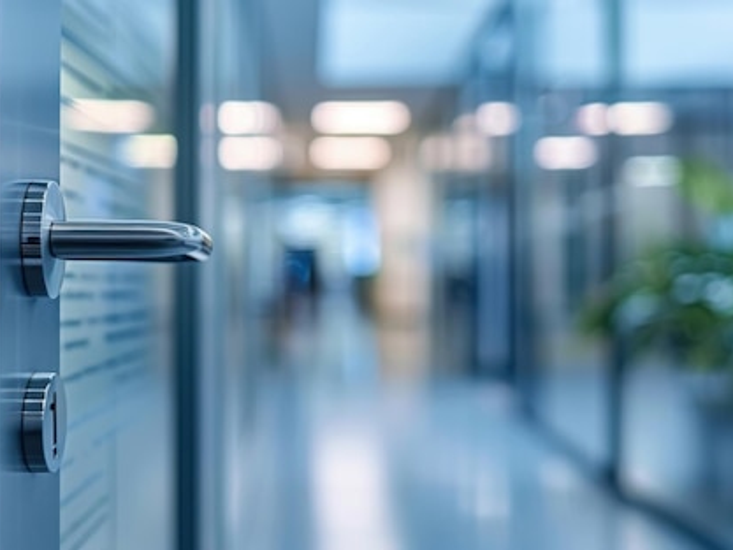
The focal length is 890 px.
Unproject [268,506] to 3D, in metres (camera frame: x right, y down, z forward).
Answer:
(-0.35, 0.82, 3.11)

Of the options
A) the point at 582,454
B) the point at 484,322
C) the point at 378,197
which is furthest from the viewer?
the point at 378,197

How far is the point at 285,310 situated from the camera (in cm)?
1274

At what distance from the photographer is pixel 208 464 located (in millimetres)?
1323

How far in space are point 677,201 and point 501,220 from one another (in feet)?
8.96

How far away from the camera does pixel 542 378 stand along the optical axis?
16.8ft

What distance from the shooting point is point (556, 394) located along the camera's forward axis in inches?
191

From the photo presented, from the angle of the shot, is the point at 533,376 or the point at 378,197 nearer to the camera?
the point at 533,376

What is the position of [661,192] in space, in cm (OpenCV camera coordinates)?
(118, -33, 360)

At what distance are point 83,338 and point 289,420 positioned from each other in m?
4.34

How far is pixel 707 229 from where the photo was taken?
334cm

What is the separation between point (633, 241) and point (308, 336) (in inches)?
311

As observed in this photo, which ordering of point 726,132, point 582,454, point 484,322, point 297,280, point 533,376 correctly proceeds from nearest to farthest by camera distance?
point 726,132, point 582,454, point 533,376, point 484,322, point 297,280

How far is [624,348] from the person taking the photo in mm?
3731

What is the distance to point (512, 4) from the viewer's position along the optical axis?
18.5 feet

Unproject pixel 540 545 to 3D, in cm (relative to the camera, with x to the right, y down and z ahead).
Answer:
(55, 85, 282)

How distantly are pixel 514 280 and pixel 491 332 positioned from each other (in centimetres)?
94

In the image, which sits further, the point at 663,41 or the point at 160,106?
the point at 663,41

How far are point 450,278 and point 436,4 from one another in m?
3.37

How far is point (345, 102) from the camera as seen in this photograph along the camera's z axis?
918 centimetres

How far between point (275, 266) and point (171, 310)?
21.0 feet

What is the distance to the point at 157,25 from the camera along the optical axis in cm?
105

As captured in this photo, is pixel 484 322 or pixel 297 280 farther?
pixel 297 280
